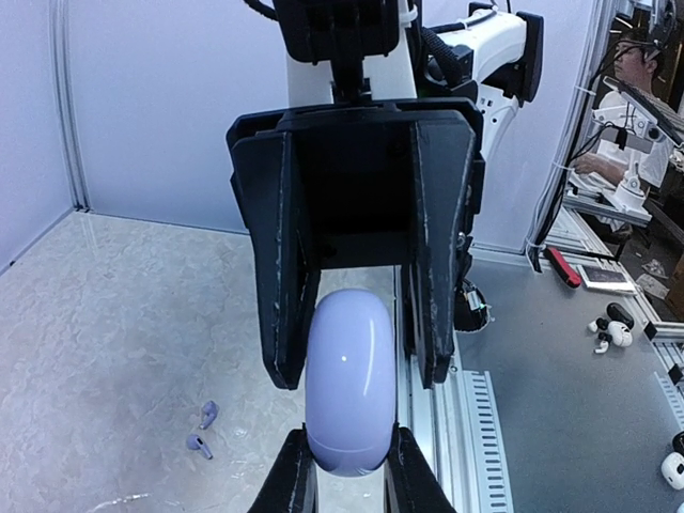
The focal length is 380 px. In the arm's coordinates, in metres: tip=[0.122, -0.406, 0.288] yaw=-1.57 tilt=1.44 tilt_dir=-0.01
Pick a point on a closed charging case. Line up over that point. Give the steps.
Closed charging case: at (351, 374)
Spot straight below the gripper: (348, 443)
Error right in the image ≈ -0.002 m
Error up in the image ≈ -0.001 m
Image right, in the arm's axes = (cos(yaw), sin(yaw)) = (cos(-1.57), sin(-1.57)) = (0.001, -1.000)
Image up, in the arm's axes = (-sin(yaw), cos(yaw)) = (1.000, 0.001)
Move = error right * image right + error up * image up = -0.002 * (0.001, -1.000) + (-0.001) * (1.000, 0.001) = (-0.001, 0.002) m
Goal = tip + move = (0.122, -0.406) + (-0.001, 0.002) = (0.121, -0.404) m
Distance to move = sqrt((-0.001)^2 + 0.002^2) = 0.002 m
Lined up already (within 0.02 m)? 0.002 < 0.02, so yes
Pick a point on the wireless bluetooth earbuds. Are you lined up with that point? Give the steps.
Wireless bluetooth earbuds: at (198, 446)
Spot straight below the gripper: (348, 443)
Error right in the image ≈ -0.127 m
Error up in the image ≈ 0.126 m
Image right, in the arm's axes = (cos(yaw), sin(yaw)) = (cos(-1.57), sin(-1.57)) = (0.001, -1.000)
Image up, in the arm's axes = (-sin(yaw), cos(yaw)) = (1.000, 0.001)
Move = error right * image right + error up * image up = -0.127 * (0.001, -1.000) + 0.126 * (1.000, 0.001) = (0.126, 0.127) m
Goal = tip + move = (0.122, -0.406) + (0.126, 0.127) = (0.248, -0.279) m
Distance to move = sqrt(0.126^2 + 0.127^2) = 0.179 m
Lined up (within 0.02 m)? 0.179 >= 0.02, so no
